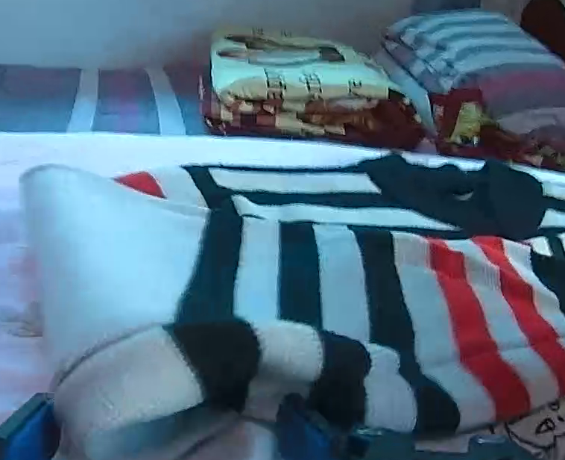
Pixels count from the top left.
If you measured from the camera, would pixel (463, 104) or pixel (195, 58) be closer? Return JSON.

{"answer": "pixel (463, 104)"}

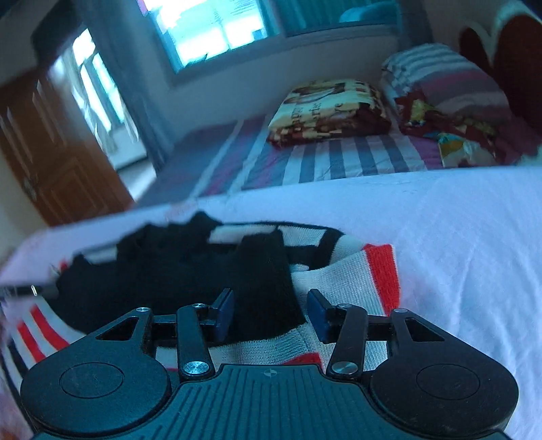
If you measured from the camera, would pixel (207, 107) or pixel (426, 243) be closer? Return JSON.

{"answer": "pixel (426, 243)"}

